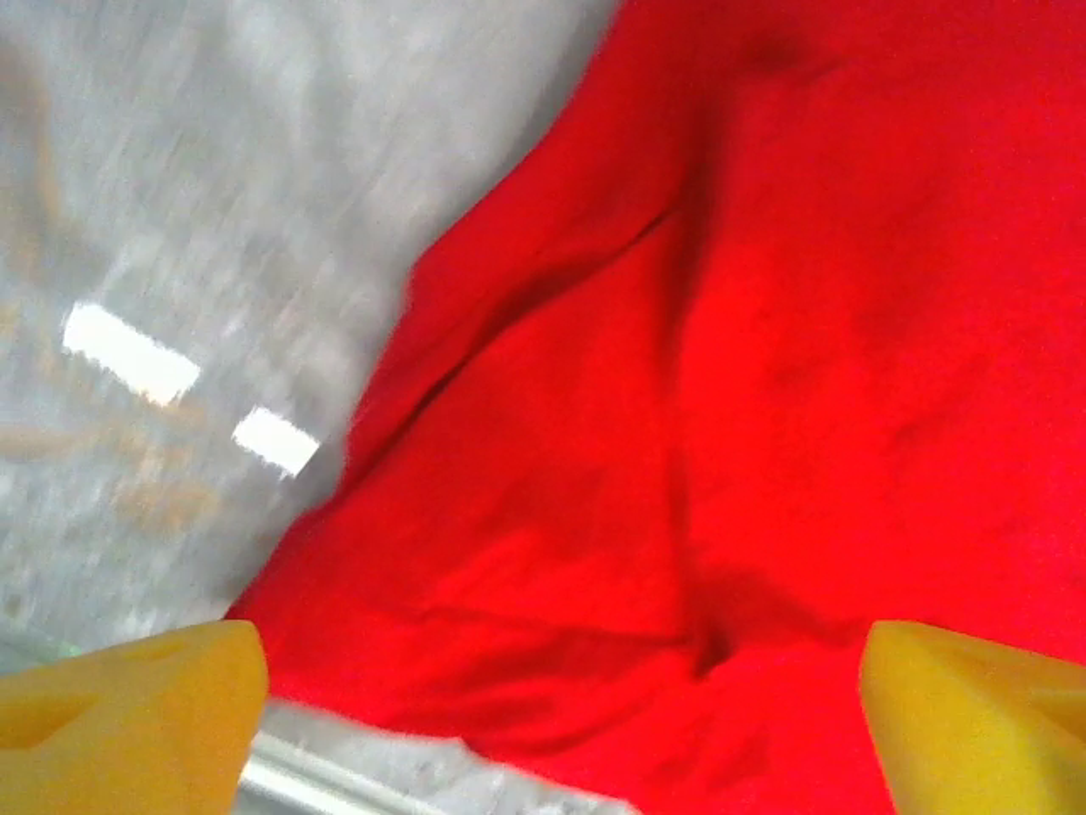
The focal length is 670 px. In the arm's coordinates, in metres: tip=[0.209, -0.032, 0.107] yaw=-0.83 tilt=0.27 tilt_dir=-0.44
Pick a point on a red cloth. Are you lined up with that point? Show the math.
Red cloth: pixel (725, 398)
Going straight down, the gripper lands at: (475, 435)
Error right in the image ≈ 0.070 m
Error up in the image ≈ 0.004 m
Image right, in the arm's axes = (cos(yaw), sin(yaw)) = (cos(-0.83), sin(-0.83)) = (0.675, -0.738)
Image up, in the arm's axes = (-sin(yaw), cos(yaw)) = (0.738, 0.675)
Move = error right * image right + error up * image up = 0.070 * (0.675, -0.738) + 0.004 * (0.738, 0.675) = (0.050, -0.049) m
Goal = tip + move = (0.209, -0.032) + (0.050, -0.049) = (0.259, -0.081) m
Length of the move = sqrt(0.050^2 + (-0.049)^2) = 0.070 m
Lined up (within 0.02 m)? 0.070 >= 0.02, so no
